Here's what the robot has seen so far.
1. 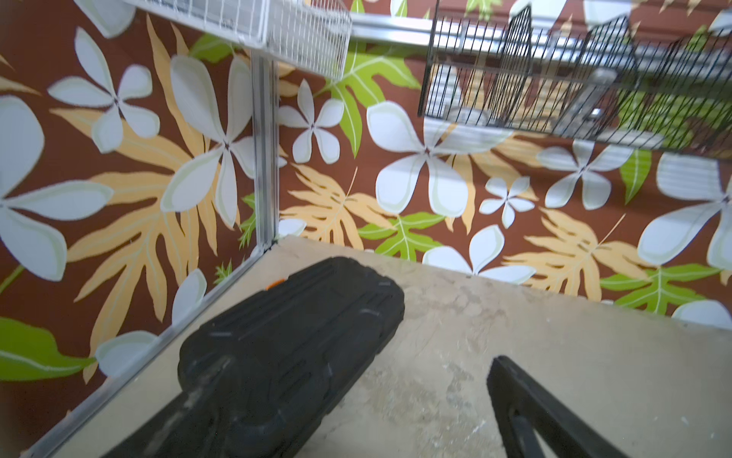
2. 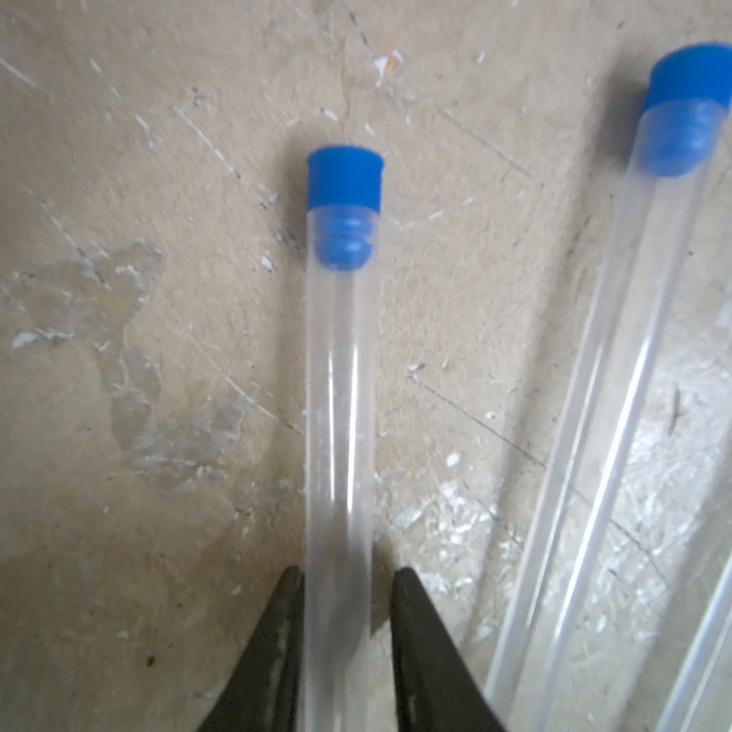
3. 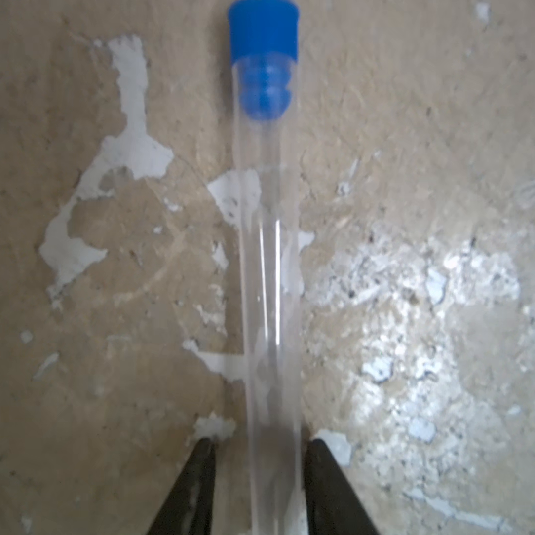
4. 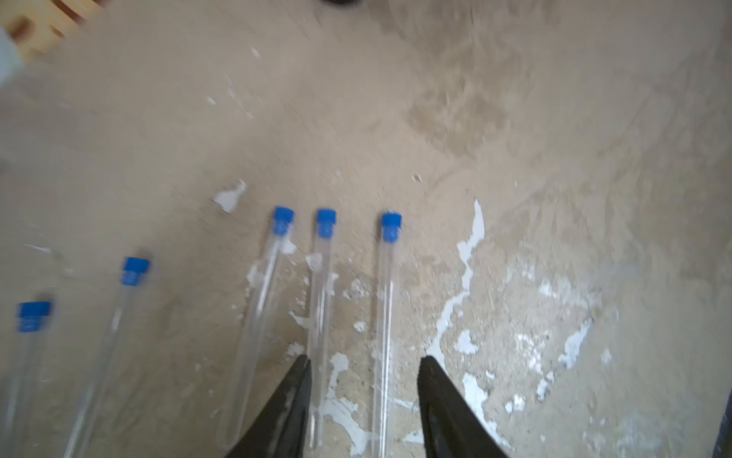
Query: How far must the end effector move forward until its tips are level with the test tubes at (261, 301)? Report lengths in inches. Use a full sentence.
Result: Counting only the direction the gripper points, the test tubes at (261, 301) are ahead of the jaw tips by 3.7 inches.
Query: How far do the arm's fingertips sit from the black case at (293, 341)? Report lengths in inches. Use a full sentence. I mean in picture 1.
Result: The distance from the fingertips to the black case at (293, 341) is 7.0 inches.
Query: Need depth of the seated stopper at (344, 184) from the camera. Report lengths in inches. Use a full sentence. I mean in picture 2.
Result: The seated stopper at (344, 184) appears at a camera distance of 3.1 inches.
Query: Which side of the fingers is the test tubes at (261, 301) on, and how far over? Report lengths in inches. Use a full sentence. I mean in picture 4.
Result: The left/right gap between the gripper fingers and the test tubes at (261, 301) measures 3.2 inches to the left.
